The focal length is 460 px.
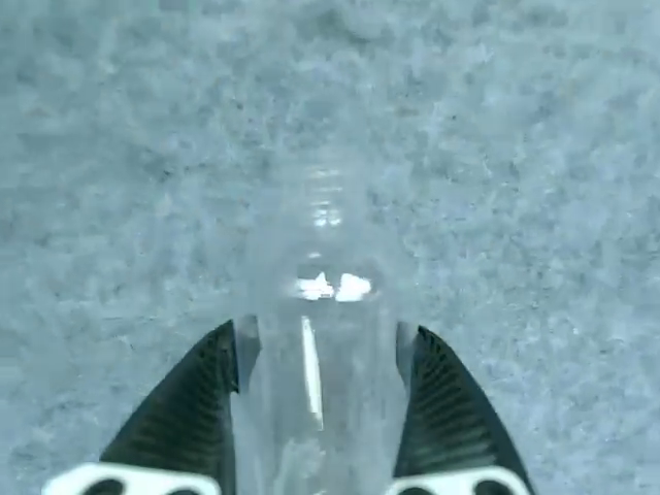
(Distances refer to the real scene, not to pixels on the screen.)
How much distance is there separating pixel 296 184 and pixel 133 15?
0.059 meters

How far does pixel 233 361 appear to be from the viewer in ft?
0.365

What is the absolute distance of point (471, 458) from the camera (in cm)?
8.1

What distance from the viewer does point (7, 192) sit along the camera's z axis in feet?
0.427

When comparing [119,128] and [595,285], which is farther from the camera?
[595,285]

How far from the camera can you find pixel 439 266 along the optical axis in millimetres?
143

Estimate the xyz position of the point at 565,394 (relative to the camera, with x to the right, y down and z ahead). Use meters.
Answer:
(0.076, 0.049, 0.158)

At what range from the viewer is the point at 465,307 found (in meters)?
0.147

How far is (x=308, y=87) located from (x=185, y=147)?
0.038 m

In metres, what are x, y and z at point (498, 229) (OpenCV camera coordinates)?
(0.047, -0.006, 0.140)

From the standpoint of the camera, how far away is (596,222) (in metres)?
0.141

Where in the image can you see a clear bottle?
(325, 268)

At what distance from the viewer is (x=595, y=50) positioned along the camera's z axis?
0.421 feet

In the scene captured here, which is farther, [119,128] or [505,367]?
[505,367]

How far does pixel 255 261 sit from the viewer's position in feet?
0.446

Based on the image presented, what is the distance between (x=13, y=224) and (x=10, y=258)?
1.1 centimetres

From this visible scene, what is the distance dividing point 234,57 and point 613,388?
159 millimetres
